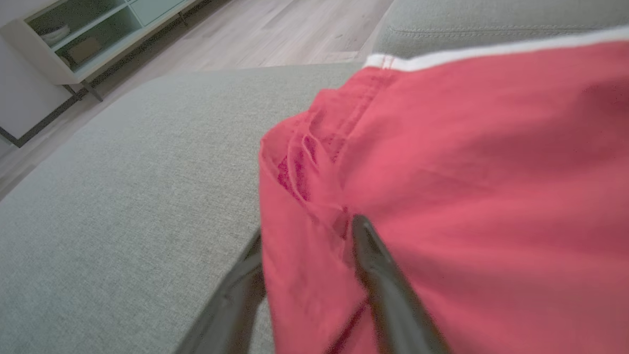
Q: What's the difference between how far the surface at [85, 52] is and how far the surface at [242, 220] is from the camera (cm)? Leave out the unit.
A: 145
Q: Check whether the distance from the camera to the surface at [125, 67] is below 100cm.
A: no
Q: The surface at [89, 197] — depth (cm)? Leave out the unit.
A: 23
